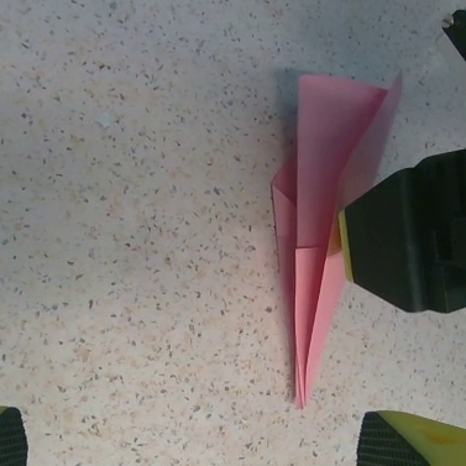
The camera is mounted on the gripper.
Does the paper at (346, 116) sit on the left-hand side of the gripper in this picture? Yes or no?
No.
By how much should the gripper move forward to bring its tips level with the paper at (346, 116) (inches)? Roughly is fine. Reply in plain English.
Approx. 10 inches.
